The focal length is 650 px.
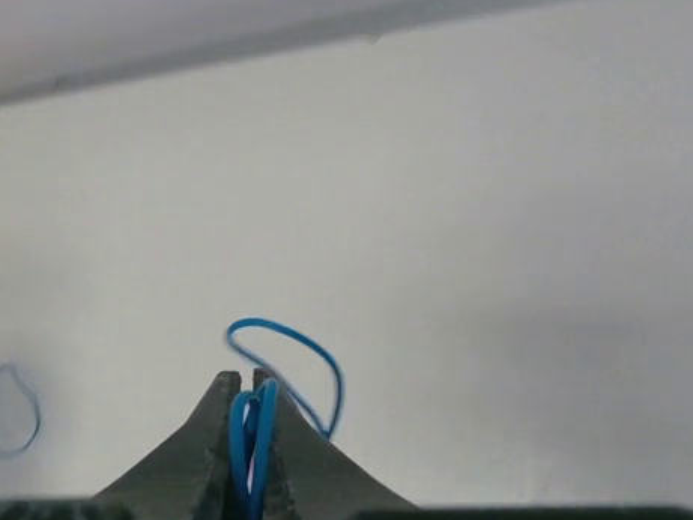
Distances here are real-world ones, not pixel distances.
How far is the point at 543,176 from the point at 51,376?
1.232ft

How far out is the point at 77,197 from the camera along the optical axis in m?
0.501

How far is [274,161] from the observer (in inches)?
16.58

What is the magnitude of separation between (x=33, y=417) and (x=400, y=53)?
37.7cm

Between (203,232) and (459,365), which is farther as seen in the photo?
(203,232)

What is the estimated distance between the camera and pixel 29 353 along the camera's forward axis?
49.1 centimetres

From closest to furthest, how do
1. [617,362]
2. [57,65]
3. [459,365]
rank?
[617,362]
[459,365]
[57,65]

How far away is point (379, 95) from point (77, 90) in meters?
0.284

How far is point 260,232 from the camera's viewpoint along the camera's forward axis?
1.356 feet

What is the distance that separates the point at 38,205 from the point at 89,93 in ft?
0.339

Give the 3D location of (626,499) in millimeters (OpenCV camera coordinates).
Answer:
(120, 105, 296)

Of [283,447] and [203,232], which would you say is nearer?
[283,447]

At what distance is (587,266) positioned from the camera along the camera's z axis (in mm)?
326

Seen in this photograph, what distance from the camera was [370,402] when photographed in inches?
14.01

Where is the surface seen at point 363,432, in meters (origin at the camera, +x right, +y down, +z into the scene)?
(0.007, 0.094, 0.354)

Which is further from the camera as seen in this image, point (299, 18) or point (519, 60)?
point (299, 18)

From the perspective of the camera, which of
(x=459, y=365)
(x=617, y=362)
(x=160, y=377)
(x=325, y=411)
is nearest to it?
(x=617, y=362)

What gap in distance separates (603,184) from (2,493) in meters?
0.476

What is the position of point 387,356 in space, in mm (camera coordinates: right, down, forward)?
(20, 53, 358)

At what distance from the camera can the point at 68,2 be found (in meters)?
0.443

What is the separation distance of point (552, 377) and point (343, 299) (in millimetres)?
119

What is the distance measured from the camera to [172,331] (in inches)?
16.87

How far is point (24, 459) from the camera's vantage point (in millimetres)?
469
